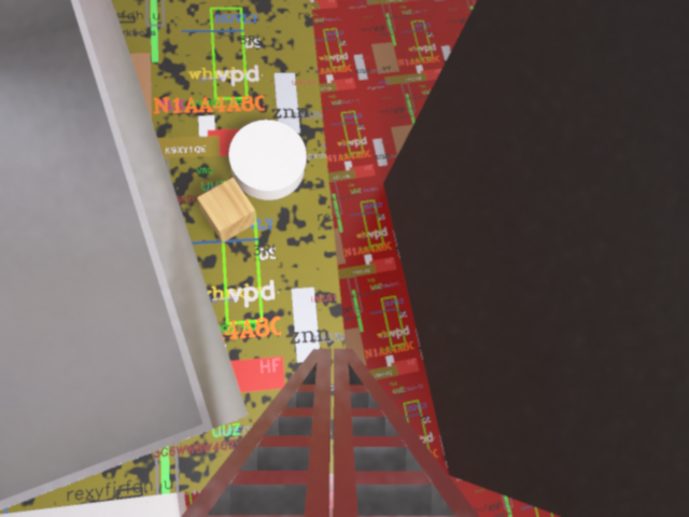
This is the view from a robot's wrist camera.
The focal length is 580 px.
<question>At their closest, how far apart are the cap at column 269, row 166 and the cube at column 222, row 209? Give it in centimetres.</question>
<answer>0.4</answer>
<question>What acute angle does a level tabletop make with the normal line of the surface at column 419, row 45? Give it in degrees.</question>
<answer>90</answer>
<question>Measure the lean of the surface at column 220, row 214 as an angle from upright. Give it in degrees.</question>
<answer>90</answer>
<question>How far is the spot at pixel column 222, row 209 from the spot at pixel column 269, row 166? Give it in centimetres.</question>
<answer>4.2</answer>
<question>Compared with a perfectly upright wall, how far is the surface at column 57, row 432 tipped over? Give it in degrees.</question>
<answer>90</answer>
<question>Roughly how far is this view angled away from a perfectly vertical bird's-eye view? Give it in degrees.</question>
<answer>16</answer>
